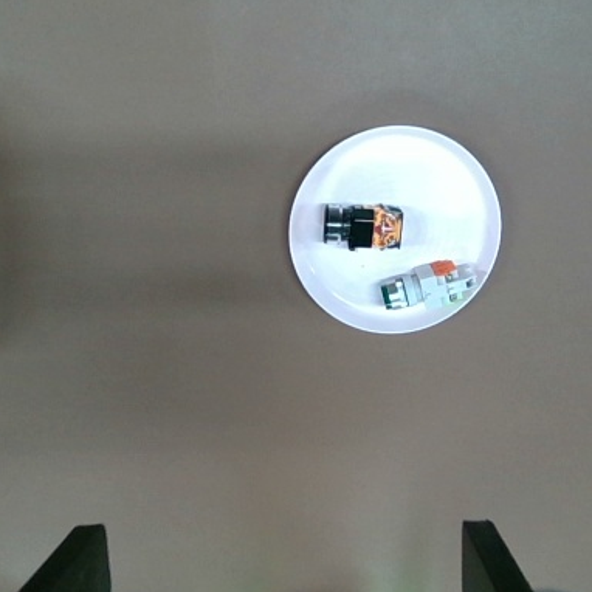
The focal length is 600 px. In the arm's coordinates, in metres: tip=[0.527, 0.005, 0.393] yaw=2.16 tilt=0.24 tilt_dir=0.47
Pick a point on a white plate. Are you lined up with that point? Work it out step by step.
White plate: at (416, 169)
Going straight down, the gripper lands at: (320, 227)
Error right in the image ≈ 0.082 m
Error up in the image ≈ 0.050 m
Image right, in the arm's axes = (cos(yaw), sin(yaw)) = (cos(2.16), sin(2.16)) = (-0.556, 0.831)
Image up, in the arm's axes = (-sin(yaw), cos(yaw)) = (-0.831, -0.556)
Move = error right × image right + error up × image up = 0.082 × (-0.556, 0.831) + 0.050 × (-0.831, -0.556) = (-0.087, 0.040) m
Goal = tip + move = (0.527, 0.005) + (-0.087, 0.040) = (0.440, 0.045) m
Distance to move = √((-0.087)² + 0.040²) = 0.096 m
Lined up (within 0.02 m)? 0.096 ≥ 0.02, so no
